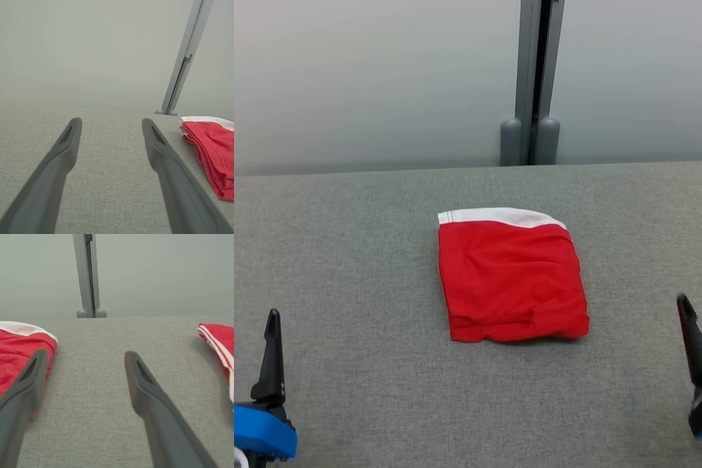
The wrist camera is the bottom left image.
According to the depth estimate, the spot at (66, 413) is 0.224 m from the camera.
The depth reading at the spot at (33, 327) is 0.291 m.
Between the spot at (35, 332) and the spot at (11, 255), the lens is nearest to the spot at (35, 332).
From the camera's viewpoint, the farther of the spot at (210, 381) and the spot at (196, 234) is the spot at (196, 234).
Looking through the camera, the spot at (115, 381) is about 0.263 m away.
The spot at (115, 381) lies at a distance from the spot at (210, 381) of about 0.120 m.
